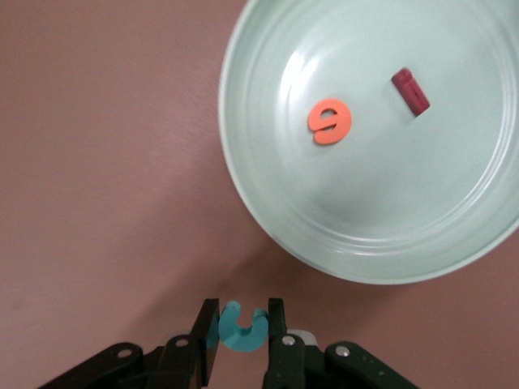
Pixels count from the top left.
How much jaw opening does the small orange letter require? Reply in plain English.
That'd be about 0.025 m.
Tell me how far into the scene the small orange letter sits, measured from the camera. Reply in plain English.
Somewhere near 0.189 m.
